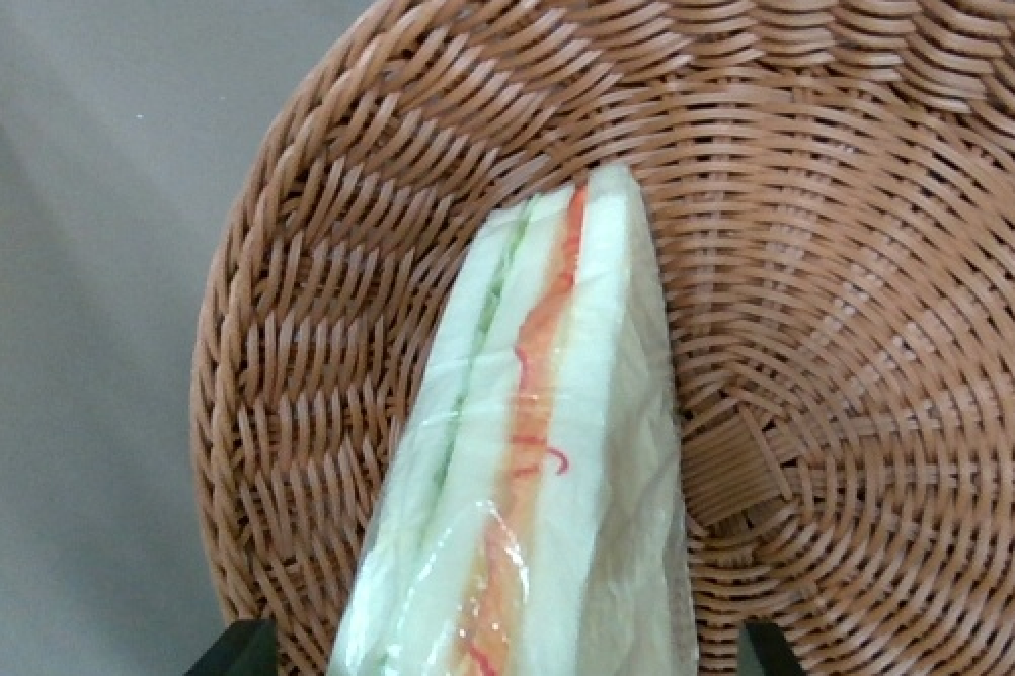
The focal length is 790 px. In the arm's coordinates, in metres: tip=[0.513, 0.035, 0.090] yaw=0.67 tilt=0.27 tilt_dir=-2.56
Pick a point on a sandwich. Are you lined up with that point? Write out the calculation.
Sandwich: pixel (527, 535)
Where the gripper would land: (514, 634)
Error right in the picture ≈ 0.008 m
Error up in the picture ≈ 0.026 m
Picture right, in the arm's axes = (cos(yaw), sin(yaw)) = (cos(0.67), sin(0.67)) = (0.784, 0.621)
Picture up, in the arm's axes = (-sin(yaw), cos(yaw)) = (-0.621, 0.784)
Move = error right × picture right + error up × picture up = 0.008 × (0.784, 0.621) + 0.026 × (-0.621, 0.784) = (-0.010, 0.025) m
New position = tip + move = (0.513, 0.035) + (-0.010, 0.025) = (0.503, 0.060) m
Length of the move = √((-0.010)² + 0.025²) = 0.027 m
Lined up (within 0.02 m)? 0.027 ≥ 0.02, so no
